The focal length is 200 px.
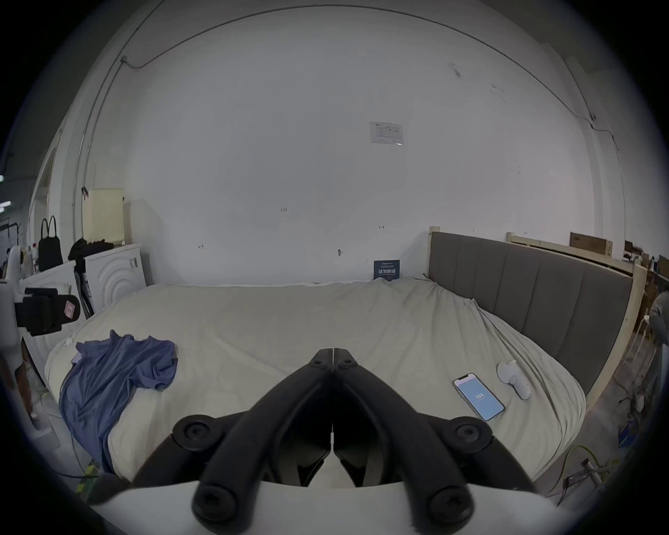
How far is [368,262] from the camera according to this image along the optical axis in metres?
1.261

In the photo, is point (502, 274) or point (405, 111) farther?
point (405, 111)

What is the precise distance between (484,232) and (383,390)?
1663 mm

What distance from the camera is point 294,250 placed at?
1230 mm

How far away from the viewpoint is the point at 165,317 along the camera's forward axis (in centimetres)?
65.4

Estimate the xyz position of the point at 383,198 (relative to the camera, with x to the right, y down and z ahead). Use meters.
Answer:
(0.309, -0.435, 1.175)

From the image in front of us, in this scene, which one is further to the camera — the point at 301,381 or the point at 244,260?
the point at 244,260

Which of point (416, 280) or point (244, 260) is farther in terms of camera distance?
point (244, 260)

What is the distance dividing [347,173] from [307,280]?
727 millimetres

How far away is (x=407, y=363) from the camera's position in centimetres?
46.3

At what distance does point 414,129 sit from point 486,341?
1.314 meters

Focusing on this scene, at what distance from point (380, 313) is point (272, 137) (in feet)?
3.991

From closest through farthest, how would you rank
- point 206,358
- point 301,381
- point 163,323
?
point 301,381 → point 206,358 → point 163,323

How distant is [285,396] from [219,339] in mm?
647

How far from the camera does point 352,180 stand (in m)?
1.147

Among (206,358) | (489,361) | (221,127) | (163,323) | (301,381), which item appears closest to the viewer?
(301,381)

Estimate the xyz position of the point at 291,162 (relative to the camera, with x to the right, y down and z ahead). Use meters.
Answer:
(-0.271, -0.660, 1.111)

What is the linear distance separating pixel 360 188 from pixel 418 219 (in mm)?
434

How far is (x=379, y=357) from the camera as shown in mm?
499

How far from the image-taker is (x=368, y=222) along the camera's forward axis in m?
1.207

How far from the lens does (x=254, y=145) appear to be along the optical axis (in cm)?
107.2

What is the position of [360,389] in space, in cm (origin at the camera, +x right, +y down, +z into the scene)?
(1.0, 4.9, 7.0)

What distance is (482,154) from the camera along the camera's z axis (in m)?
1.094
